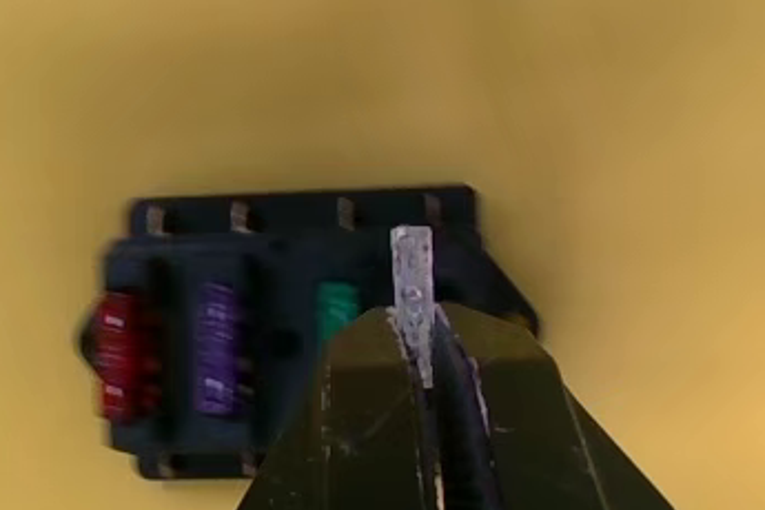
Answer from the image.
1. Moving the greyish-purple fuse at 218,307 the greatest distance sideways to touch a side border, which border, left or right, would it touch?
Right.
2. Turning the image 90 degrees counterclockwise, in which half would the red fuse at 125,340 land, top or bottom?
Bottom.
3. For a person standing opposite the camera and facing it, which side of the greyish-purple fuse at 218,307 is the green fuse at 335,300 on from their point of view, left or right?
Left.
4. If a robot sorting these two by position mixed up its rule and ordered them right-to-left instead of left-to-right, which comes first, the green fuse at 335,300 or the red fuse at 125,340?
The green fuse.
